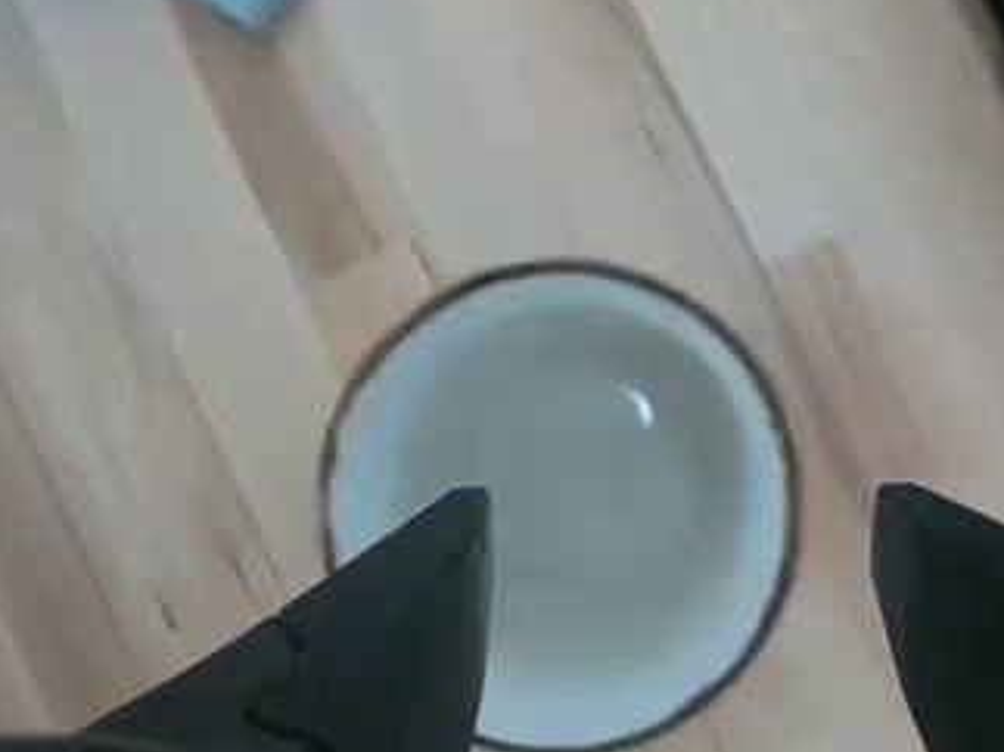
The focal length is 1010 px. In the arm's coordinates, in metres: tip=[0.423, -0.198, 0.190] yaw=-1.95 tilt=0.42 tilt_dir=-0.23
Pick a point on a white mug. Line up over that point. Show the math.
White mug: pixel (561, 389)
Going straight down, the gripper lands at: (670, 468)
Error right in the image ≈ -0.021 m
Error up in the image ≈ 0.015 m
Image right, in the arm's axes = (cos(yaw), sin(yaw)) = (cos(-1.95), sin(-1.95)) = (-0.370, -0.929)
Image up, in the arm's axes = (-sin(yaw), cos(yaw)) = (0.929, -0.370)
Move = error right · image right + error up · image up = -0.021 · (-0.370, -0.929) + 0.015 · (0.929, -0.370) = (0.022, 0.014) m
Target = tip + move = (0.423, -0.198) + (0.022, 0.014) = (0.445, -0.184) m
Length of the move = √(0.022² + 0.014²) = 0.026 m
Lined up before the move (within 0.02 m)? 0.026 ≥ 0.02, so no
